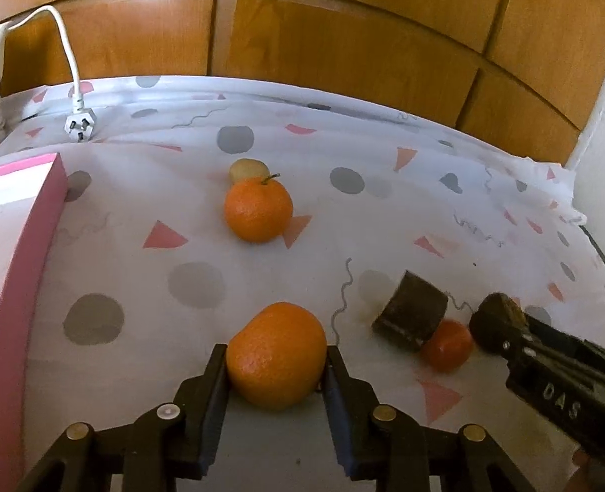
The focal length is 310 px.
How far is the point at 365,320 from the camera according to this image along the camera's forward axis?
0.511ft

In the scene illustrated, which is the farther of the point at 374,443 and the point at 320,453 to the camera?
the point at 320,453

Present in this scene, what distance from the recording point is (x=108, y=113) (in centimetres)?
27.6

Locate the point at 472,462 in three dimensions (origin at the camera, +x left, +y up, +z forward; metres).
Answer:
(-0.044, -0.051, 0.053)

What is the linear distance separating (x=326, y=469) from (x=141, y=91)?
1.272ft

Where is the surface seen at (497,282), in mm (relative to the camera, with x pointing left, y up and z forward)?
(-161, -26, 214)

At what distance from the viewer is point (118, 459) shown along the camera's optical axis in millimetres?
54

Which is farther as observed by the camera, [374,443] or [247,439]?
[247,439]

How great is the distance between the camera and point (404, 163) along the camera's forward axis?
28.6cm

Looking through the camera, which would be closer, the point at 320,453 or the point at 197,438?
the point at 197,438

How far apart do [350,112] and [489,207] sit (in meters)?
0.21

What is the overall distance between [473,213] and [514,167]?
28.0 centimetres

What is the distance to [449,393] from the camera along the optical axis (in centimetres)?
13.3

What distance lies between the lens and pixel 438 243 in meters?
0.23

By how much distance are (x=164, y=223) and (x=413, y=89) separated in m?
0.40

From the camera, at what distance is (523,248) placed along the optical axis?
0.27 m

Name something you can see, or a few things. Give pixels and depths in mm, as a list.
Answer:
- round orange mandarin (276, 355): 94 mm
- pink-rimmed white box (22, 274): 97 mm
- patterned white tablecloth (377, 224): 224 mm
- small tan round fruit (248, 170): 200 mm

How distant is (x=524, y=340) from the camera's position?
0.12m
